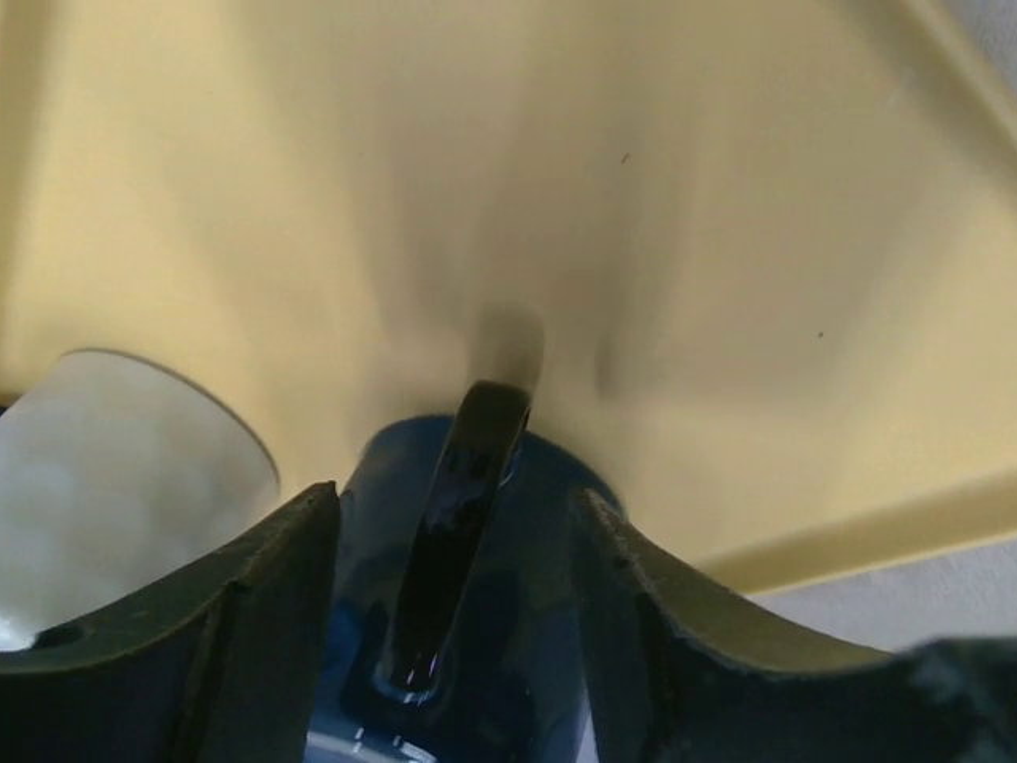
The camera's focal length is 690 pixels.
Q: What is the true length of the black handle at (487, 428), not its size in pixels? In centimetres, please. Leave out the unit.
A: 6.8
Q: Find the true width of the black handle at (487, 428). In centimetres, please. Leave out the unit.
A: 1.3
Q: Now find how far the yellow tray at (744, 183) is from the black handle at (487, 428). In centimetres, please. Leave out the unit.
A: 7.0
